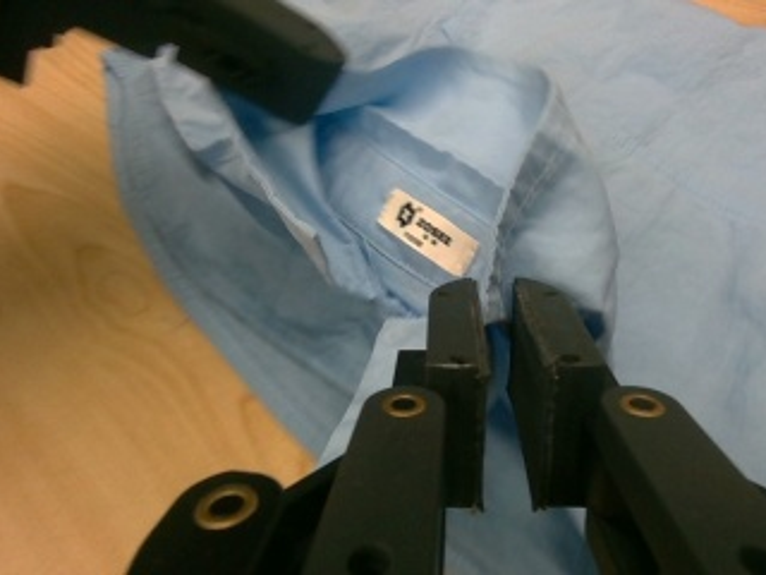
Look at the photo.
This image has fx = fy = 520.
Input: Measure the width of the label from the image. Measure in millimetres.
Output: 12
Input: how far away is the cloth near 743,171 from the camera in this shot
Measure in millimetres.
Output: 193
Input: Looking at this photo, what's the depth of the label? Measure in millimetres.
Output: 146
Input: Estimate the true distance between the label near 417,224 and the cloth near 743,171. Measure in millimetres.
Output: 130
